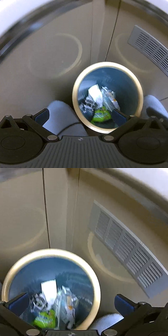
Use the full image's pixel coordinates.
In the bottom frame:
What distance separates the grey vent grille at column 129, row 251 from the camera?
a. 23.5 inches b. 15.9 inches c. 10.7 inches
c.
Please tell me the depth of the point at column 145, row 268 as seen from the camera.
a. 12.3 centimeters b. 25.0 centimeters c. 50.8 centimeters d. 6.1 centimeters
b.
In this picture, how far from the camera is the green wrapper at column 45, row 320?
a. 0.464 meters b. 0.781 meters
a.
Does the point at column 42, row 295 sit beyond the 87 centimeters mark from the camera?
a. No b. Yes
a.
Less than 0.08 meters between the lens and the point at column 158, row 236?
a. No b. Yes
a.
